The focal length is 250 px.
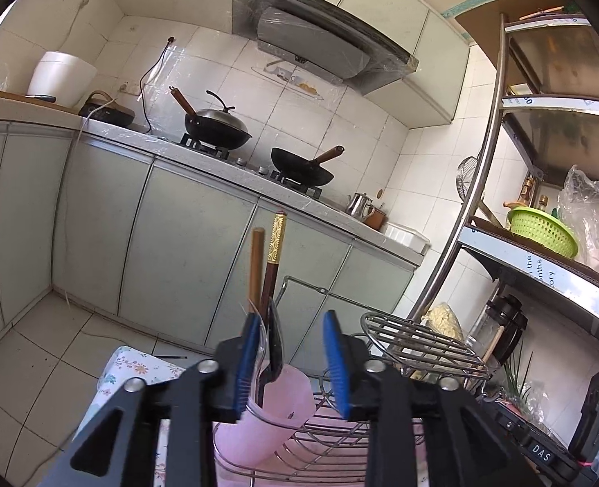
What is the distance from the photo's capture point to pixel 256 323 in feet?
0.341

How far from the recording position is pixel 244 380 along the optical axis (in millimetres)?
73

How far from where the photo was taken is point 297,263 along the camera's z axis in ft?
3.057

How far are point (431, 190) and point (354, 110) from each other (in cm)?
66.8

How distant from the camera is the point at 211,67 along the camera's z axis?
43.00 inches

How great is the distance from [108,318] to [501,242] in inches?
52.39

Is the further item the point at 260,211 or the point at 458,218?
the point at 260,211

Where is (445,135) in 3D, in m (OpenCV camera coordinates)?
(0.816, -0.608, 1.141)

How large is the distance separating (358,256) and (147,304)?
85.6 centimetres

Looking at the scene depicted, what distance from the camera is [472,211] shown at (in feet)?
1.608

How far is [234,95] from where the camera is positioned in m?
1.181

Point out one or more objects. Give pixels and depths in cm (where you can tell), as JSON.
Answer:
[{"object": "wooden stick", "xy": [256, 267]}, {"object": "dark spoon", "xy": [275, 345]}, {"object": "metal shelf", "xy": [536, 255]}, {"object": "wire dish rack", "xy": [332, 447]}, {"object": "pink cup", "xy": [264, 414], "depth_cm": 13.8}, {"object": "gold-tipped chopstick", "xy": [277, 242], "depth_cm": 17.4}]

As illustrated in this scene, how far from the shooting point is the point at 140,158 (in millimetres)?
685

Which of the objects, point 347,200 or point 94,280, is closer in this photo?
point 94,280

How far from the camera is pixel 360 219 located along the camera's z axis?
4.195 feet

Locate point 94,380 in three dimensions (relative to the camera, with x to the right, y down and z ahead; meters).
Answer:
(-0.680, 0.450, 0.533)

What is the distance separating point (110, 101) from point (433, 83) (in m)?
1.547

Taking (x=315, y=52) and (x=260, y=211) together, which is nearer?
(x=260, y=211)
